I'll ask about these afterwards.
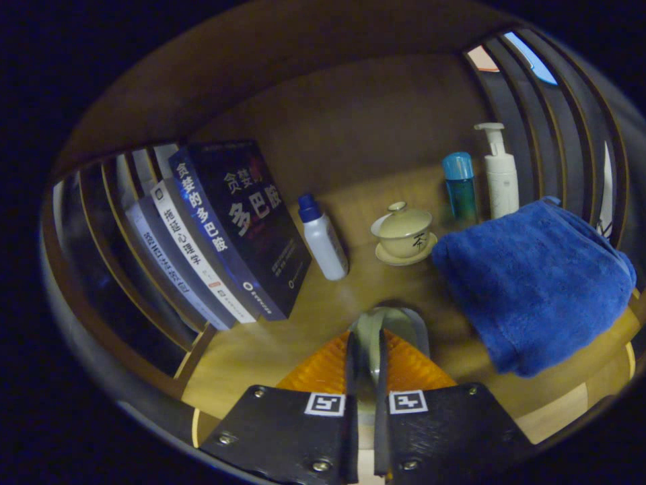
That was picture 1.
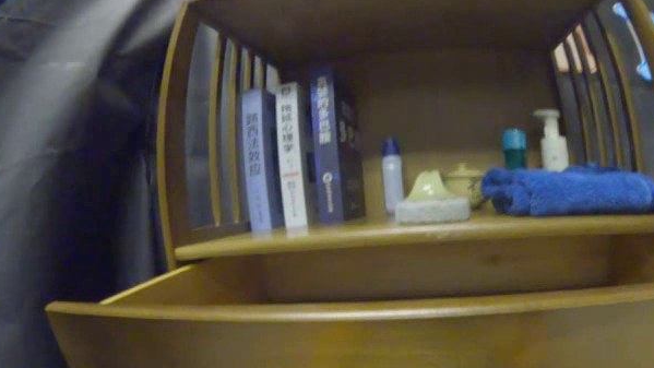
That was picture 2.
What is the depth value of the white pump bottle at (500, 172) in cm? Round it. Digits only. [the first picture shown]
20
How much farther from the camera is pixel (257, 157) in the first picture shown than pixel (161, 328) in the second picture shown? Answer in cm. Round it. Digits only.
16
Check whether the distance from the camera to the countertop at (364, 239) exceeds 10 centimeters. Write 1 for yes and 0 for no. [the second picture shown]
1
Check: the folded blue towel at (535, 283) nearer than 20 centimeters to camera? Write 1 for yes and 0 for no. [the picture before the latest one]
1
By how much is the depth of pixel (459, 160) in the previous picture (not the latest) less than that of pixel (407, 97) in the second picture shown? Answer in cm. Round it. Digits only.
46
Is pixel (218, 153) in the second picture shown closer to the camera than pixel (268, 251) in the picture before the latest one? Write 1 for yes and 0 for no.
0
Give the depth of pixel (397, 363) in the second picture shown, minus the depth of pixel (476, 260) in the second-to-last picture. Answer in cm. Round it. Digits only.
-3
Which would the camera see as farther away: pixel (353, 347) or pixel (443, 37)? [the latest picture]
pixel (443, 37)
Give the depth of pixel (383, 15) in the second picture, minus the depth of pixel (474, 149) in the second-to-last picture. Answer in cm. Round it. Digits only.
26
